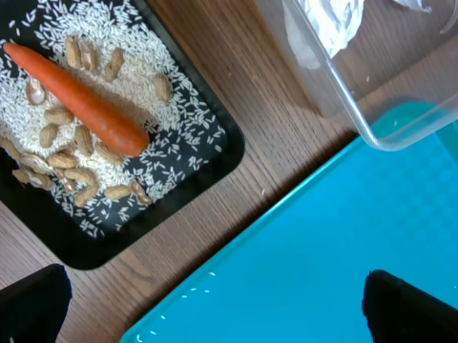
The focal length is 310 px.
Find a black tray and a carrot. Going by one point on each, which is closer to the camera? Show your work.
Black tray: pixel (84, 252), depth ~ 28.4 cm
Carrot: pixel (122, 134), depth ~ 24.9 cm
Compare the depths: 24.9 < 28.4
Closer to the camera: carrot
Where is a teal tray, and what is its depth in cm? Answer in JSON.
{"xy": [405, 212], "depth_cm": 31.0}
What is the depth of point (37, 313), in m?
0.079
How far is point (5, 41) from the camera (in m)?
0.249
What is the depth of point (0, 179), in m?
0.257
